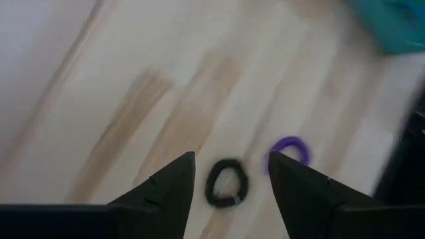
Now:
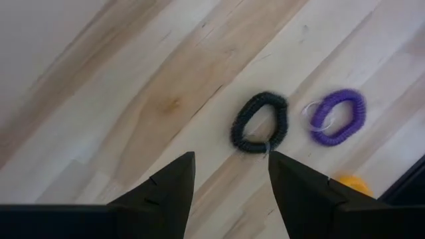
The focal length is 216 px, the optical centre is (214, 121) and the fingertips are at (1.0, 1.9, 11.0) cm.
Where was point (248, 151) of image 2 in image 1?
[223, 206]
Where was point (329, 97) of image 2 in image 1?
[275, 145]
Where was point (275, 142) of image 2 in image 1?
[242, 194]
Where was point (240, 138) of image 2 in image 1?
[213, 197]
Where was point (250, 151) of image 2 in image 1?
[224, 205]
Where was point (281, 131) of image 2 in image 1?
[244, 184]
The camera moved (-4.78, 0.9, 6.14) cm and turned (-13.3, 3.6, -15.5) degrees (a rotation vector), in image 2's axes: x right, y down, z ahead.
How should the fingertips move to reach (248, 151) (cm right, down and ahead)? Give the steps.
Match in image 1: (223, 206)
Lens distortion: small
With the camera's turn undone = (223, 206) rotated by (13.3, -3.6, 15.5) degrees = (194, 150)
Parallax in x = 194 − 248 = -54 px
Pixels from centre = 194 − 214 = -20 px
Depth = (focal length × move right − pixels from centre × move ahead) ÷ parallax = (216 × (-4.78) − (-20) × 6.14) ÷ (-54) = (-1032.48 − (-122.8)) ÷ (-54) = -909.68 ÷ (-54) = 16.8 cm
Right of the camera = (x − centre x) × depth ÷ focal length = (248 − 214) × 16.8 ÷ 216 = 2.6 cm
Down from the camera = (y − centre y) × depth ÷ focal length = (151 − 121) × 16.8 ÷ 216 = 2.3 cm
From the fingertips = (right, down, depth) − fingertips = (2.6, 2.3, 16.8) − (1.0, 1.9, 11.0) = (1.6, 0.4, 5.8) cm
Between the fingers? no
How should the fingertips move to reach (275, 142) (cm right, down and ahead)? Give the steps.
Match in image 1: (242, 194)
Lens distortion: small
With the camera's turn undone = (242, 194) rotated by (13.3, -3.6, 15.5) degrees = (214, 144)
Parallax in x = 214 − 275 = -61 px
Pixels from centre = 214 − 214 = 0 px
Depth = (focal length × move right − pixels from centre × move ahead) ÷ parallax = (216 × (-4.78) − 0 × 6.14) ÷ (-61) = (-1032.48 − 0) ÷ (-61) = -1032.48 ÷ (-61) = 16.9 cm
Right of the camera = (x − centre x) × depth ÷ focal length = (275 − 214) × 16.9 ÷ 216 = 4.8 cm
Down from the camera = (y − centre y) × depth ÷ focal length = (142 − 121) × 16.9 ÷ 216 = 1.6 cm
From the fingertips = (right, down, depth) − fingertips = (4.8, 1.6, 16.9) − (1.0, 1.9, 11.0) = (3.8, -0.3, 5.9) cm
Between the fingers? no
